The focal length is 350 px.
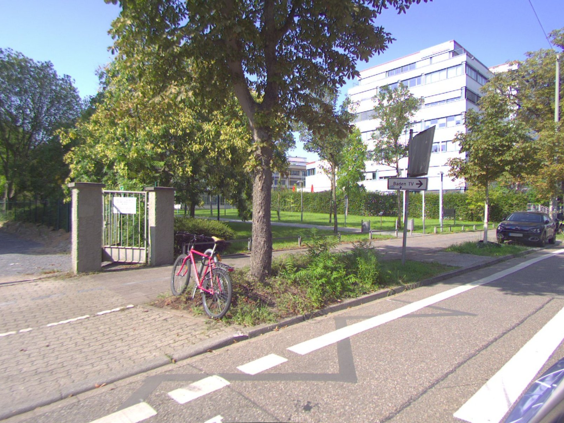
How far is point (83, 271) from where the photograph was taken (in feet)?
24.1

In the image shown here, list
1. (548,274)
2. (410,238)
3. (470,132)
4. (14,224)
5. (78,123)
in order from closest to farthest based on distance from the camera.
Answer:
(548,274) → (78,123) → (470,132) → (410,238) → (14,224)

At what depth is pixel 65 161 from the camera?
1195 centimetres

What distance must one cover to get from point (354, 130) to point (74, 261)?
6370 mm

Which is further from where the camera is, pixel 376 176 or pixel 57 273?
pixel 376 176

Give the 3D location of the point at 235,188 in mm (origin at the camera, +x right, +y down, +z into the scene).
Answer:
(-2668, -1298, 19865)

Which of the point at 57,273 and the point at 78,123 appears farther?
the point at 78,123

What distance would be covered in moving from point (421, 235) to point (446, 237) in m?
1.18

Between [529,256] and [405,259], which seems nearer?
[405,259]

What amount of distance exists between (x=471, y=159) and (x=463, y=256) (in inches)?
162

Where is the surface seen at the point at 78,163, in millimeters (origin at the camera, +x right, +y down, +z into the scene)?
(-7000, -1606, 11675)

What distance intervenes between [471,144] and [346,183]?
2745 cm

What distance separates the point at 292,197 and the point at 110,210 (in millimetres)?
49384

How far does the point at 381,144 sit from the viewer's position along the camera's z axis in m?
22.8

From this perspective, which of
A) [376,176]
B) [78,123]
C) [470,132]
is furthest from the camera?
[376,176]

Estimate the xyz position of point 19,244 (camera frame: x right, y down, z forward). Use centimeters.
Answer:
(-1234, 150, 1592)

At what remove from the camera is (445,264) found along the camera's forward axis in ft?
32.1

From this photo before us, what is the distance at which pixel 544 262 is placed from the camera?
34.2ft

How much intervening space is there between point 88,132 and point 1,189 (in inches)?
1152

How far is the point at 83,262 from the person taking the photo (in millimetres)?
7365

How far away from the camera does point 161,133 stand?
10.9 m

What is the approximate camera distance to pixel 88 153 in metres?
11.3

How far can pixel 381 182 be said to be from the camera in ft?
175
